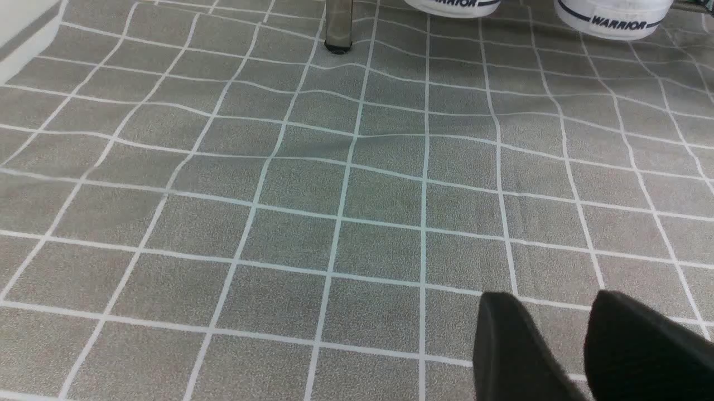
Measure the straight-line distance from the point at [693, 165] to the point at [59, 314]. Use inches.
approx 15.3 in
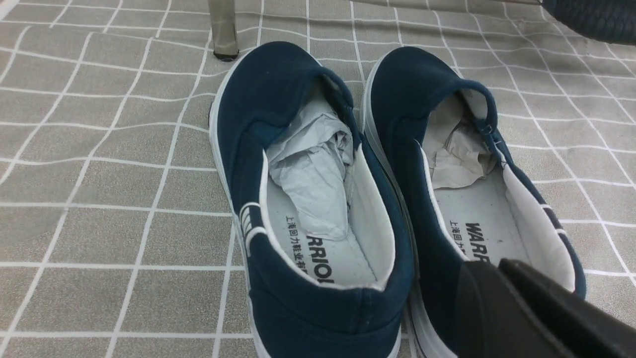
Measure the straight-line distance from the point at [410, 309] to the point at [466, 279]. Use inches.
approx 4.9 in
